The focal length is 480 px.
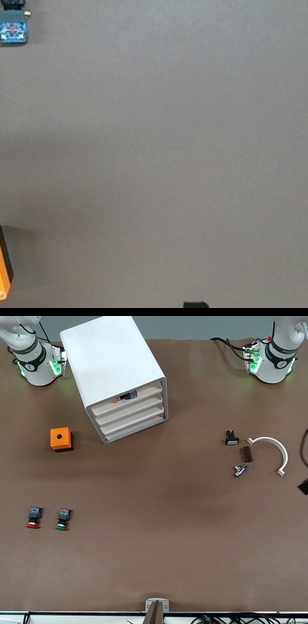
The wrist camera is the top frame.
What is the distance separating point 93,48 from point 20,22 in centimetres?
9.7

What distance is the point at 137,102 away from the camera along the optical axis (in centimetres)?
61.2

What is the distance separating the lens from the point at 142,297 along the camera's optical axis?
0.662 meters

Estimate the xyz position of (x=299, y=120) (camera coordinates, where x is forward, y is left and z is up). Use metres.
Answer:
(0.642, -0.183, 0.043)

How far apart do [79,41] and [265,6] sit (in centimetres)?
23.4

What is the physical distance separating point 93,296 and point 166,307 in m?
0.101

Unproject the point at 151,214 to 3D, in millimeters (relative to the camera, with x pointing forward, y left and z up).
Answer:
(641, 5, -79)

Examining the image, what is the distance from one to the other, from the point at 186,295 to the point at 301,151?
0.245m

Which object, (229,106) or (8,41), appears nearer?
(8,41)

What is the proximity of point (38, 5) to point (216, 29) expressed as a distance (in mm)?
224

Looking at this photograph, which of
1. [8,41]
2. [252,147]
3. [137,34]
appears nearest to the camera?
[8,41]

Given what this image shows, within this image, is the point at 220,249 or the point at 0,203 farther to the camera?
the point at 220,249

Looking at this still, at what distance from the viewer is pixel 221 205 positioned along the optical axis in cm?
65.1

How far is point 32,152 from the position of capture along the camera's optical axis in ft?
1.989

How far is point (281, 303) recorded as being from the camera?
0.688 metres

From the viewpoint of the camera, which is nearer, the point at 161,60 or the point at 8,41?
the point at 8,41

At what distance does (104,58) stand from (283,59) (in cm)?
22.4

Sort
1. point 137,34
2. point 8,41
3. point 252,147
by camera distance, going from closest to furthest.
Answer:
1. point 8,41
2. point 137,34
3. point 252,147

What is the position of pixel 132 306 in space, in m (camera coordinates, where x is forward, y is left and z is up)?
(0.663, 0.032, -0.209)

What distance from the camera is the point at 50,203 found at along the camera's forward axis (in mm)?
622

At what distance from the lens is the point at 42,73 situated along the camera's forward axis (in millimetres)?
589

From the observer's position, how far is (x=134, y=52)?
600 millimetres

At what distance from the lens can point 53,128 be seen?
0.604 metres
